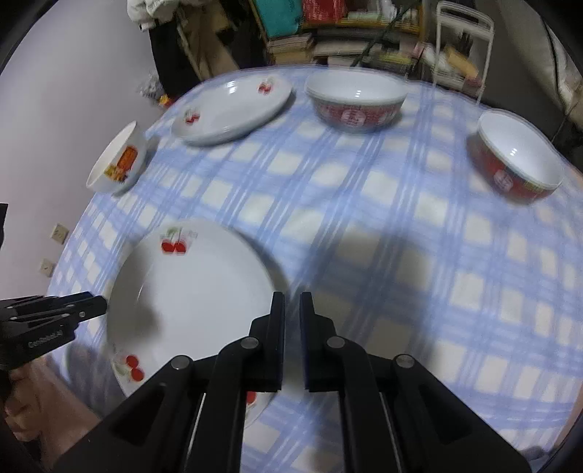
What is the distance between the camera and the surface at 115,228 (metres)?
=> Around 0.254 m
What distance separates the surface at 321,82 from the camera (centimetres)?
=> Around 22.2 cm
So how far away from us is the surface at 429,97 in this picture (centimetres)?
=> Around 22.9 cm
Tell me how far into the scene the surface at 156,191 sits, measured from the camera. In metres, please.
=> Around 0.255 m
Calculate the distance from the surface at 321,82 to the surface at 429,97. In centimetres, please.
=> Around 16.5 cm
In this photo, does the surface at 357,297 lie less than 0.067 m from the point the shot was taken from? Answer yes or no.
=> No
